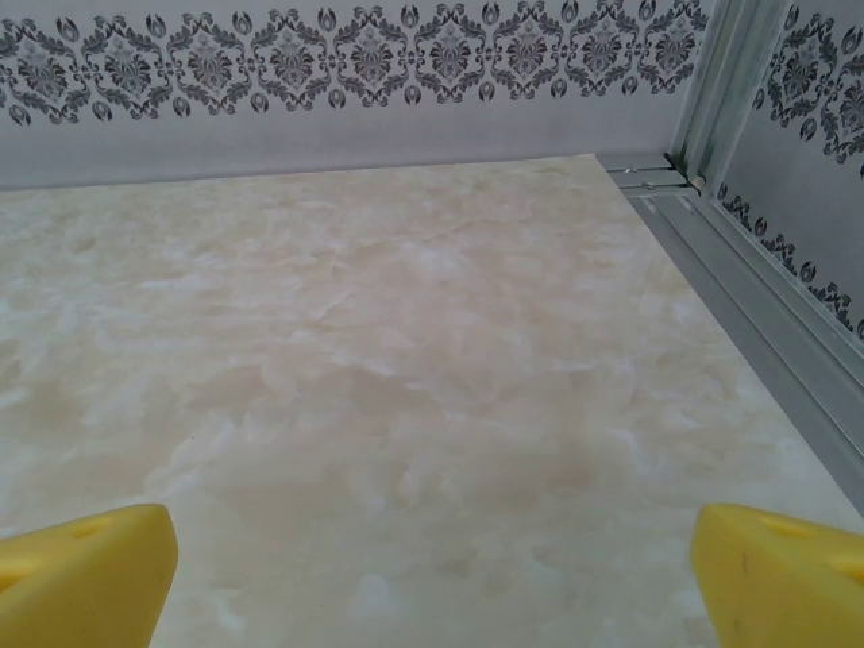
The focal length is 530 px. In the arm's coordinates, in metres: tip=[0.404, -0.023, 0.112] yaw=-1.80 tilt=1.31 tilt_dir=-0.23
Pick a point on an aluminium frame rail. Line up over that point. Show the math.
Aluminium frame rail: at (756, 351)
Spot straight below the gripper: below the image
Error right in the image ≈ 0.169 m
Error up in the image ≈ 0.149 m
Image right, in the arm's axes = (cos(yaw), sin(yaw)) = (cos(-1.80), sin(-1.80)) = (-0.227, -0.974)
Image up, in the arm's axes = (-sin(yaw), cos(yaw)) = (0.974, -0.227)
Move = error right · image right + error up · image up = 0.169 · (-0.227, -0.974) + 0.149 · (0.974, -0.227) = (0.107, -0.198) m
New position = tip + move = (0.404, -0.023) + (0.107, -0.198) = (0.511, -0.221) m
Length of the move = √(0.107² + (-0.198)²) = 0.225 m
Lined up before moving (within 0.02 m)? 0.225 ≥ 0.02, so no
